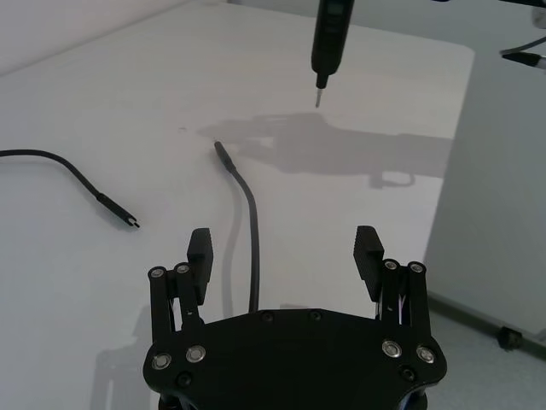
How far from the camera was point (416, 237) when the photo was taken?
0.24m

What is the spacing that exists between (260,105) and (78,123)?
188 mm

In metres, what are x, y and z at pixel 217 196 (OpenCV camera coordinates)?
(-0.043, -0.008, 0.267)

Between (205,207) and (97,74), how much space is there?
28.3 cm

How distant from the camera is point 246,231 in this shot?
0.793ft

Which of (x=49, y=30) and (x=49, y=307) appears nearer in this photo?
(x=49, y=307)

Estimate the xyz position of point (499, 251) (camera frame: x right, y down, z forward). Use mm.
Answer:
(535, 106, 782)

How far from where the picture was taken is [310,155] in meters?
0.31

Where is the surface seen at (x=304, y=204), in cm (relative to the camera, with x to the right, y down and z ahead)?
(2.6, -0.1, 26.2)

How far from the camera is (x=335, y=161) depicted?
302 mm

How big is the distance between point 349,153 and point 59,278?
0.25m

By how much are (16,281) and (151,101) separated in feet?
0.76

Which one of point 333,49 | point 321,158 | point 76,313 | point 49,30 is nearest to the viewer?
point 76,313

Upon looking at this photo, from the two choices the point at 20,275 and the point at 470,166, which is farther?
the point at 470,166

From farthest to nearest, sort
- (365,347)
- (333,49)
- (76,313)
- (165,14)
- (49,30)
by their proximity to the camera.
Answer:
(165,14)
(49,30)
(333,49)
(76,313)
(365,347)

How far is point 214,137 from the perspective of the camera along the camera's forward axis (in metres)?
0.32

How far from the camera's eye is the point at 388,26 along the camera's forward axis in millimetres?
604

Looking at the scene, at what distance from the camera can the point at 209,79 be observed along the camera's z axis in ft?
1.36

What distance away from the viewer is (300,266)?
22.1 centimetres

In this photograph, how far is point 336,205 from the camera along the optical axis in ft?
0.86

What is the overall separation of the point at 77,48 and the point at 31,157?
10.32 inches

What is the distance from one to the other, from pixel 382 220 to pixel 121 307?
7.38 inches

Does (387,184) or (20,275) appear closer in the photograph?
(20,275)
